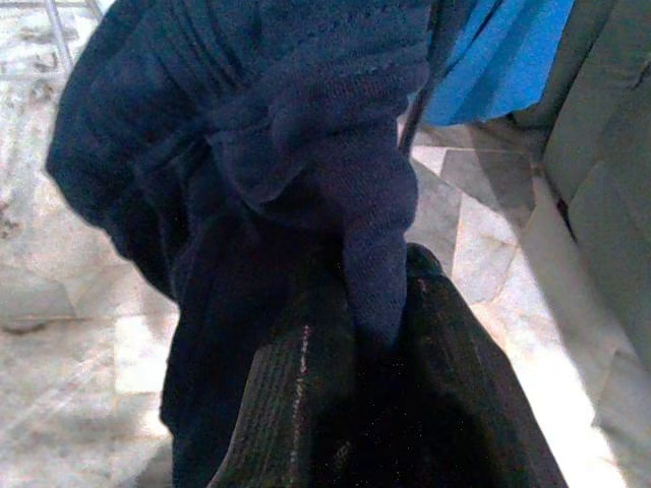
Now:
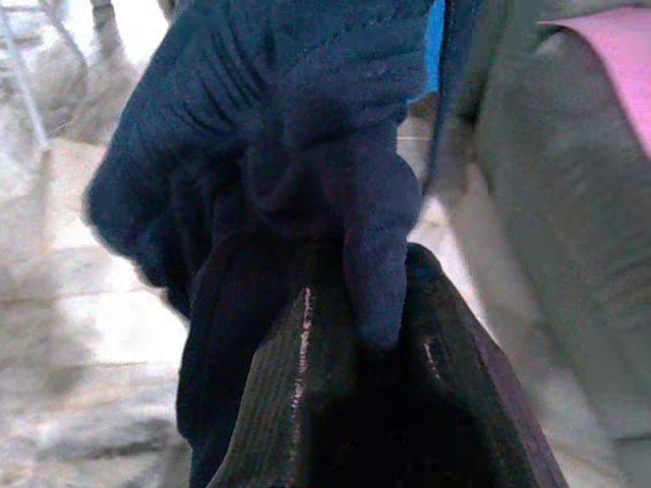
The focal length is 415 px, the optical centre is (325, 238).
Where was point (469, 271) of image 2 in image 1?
[543, 294]
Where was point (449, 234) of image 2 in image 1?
[520, 256]
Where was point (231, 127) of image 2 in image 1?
moved
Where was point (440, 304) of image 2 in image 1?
on the gripper
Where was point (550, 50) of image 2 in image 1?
out of view
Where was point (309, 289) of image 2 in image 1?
on the gripper
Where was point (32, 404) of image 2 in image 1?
[100, 432]
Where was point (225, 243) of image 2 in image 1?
on the gripper
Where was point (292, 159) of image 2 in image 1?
on the gripper
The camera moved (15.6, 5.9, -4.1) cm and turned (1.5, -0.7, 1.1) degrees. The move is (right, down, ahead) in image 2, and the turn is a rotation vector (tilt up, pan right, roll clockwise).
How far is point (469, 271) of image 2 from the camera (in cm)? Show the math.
In image 1: (543, 294)
Lens distortion: small
With the camera's turn undone = (543, 294) rotated by (-1.5, 0.7, -1.1) degrees = (552, 301)
Parallax in x = 552 - 469 = 83 px
Pixels from centre = 552 - 325 = 227 px
Depth = (focal length · move right - pixels from centre · move ahead) / parallax = (415 · 15.6 - 227 · (-4.1)) / 83 = (6474 - (-930.7)) / 83 = 7404.7 / 83 = 89.2 cm
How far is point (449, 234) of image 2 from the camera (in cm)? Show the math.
In image 1: (520, 256)
Lens distortion: small
With the camera's turn undone = (520, 256) rotated by (-1.5, 0.7, -1.1) degrees = (527, 263)
Parallax in x = 527 - 449 = 78 px
Pixels from centre = 527 - 325 = 202 px
Depth = (focal length · move right - pixels from centre · move ahead) / parallax = (415 · 15.6 - 202 · (-4.1)) / 78 = (6474 - (-828.2)) / 78 = 7302.2 / 78 = 93.6 cm
